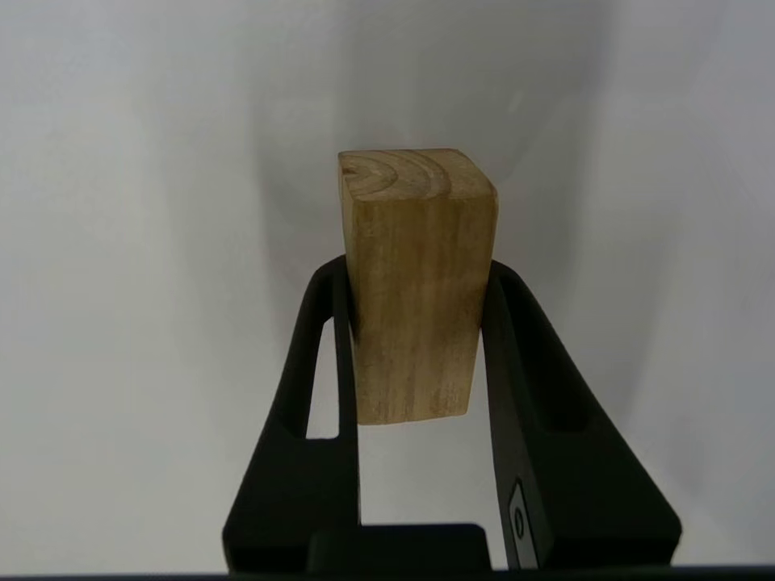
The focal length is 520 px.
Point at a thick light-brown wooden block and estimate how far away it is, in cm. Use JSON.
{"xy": [418, 283], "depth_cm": 10.4}
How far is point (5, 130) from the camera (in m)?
0.128
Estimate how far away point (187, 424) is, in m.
0.172
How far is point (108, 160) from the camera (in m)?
0.132
